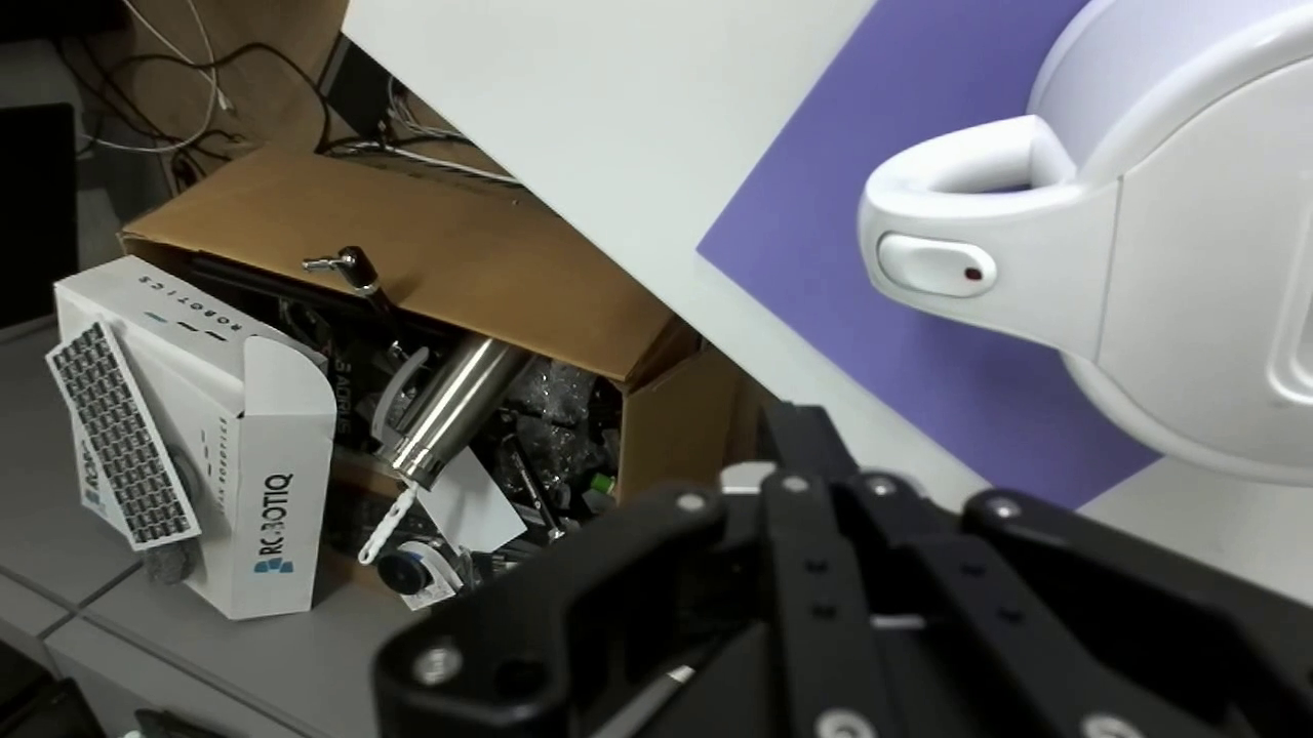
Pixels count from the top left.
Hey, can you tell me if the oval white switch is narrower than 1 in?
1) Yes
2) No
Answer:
1) Yes
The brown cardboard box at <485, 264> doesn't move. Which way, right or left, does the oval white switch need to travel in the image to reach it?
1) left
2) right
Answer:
1) left
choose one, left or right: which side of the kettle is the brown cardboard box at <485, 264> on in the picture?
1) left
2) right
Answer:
1) left
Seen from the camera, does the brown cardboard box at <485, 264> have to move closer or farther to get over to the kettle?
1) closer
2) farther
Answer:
1) closer
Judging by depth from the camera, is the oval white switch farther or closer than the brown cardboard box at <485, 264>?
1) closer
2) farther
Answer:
1) closer
